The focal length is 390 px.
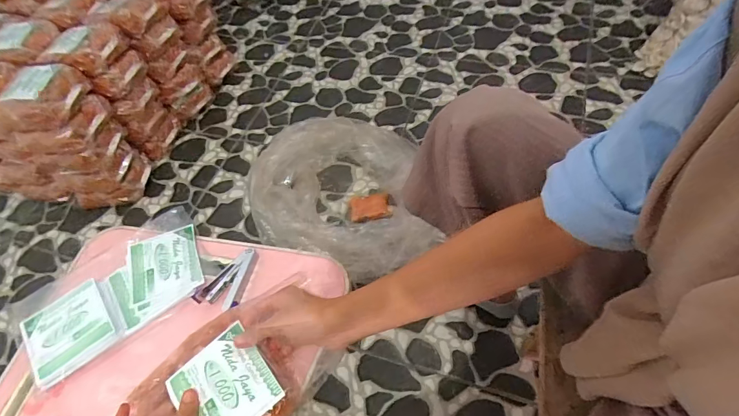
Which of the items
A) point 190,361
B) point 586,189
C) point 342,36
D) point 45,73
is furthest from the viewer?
point 342,36

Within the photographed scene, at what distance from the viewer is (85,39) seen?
74.4 centimetres

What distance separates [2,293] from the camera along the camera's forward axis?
0.787m

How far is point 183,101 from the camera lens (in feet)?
3.165

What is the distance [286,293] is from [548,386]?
36.0 cm

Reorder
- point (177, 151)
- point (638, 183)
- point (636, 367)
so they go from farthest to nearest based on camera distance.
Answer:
point (177, 151), point (636, 367), point (638, 183)

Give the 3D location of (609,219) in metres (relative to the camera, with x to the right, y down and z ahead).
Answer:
(0.172, 0.009, 0.282)

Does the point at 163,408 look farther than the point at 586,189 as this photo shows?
Yes

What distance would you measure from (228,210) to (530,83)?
2.466 ft

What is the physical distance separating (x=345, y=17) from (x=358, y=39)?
3.85 inches

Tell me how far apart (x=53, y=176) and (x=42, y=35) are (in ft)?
0.894

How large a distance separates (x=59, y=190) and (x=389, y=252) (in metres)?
0.721

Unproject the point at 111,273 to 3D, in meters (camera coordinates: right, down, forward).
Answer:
(-0.338, 0.086, 0.515)

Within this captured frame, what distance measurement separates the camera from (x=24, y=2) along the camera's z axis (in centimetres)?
84.4

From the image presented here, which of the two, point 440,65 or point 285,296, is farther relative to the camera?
point 440,65

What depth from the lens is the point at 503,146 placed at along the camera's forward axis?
0.402 metres

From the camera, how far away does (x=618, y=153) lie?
26.6 centimetres

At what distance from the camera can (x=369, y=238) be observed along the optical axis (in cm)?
72.4

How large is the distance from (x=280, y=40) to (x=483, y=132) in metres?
0.927

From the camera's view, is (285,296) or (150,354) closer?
(285,296)

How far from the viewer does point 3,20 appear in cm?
79.6

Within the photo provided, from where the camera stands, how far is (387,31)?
109.2 cm

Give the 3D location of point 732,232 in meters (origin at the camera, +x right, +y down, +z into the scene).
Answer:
(0.173, 0.012, 0.187)
